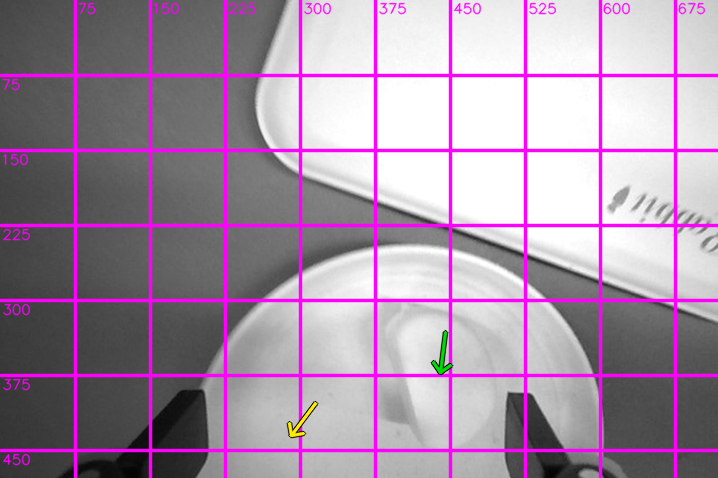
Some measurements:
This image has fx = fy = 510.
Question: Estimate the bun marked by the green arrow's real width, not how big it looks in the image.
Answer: A grasp on the bun marked by the green arrow requires a jaw opening of about 4.2 centimetres.

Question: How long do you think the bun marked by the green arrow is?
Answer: Based on the photo, the length of the bun marked by the green arrow is estimated at 6.2 centimetres.

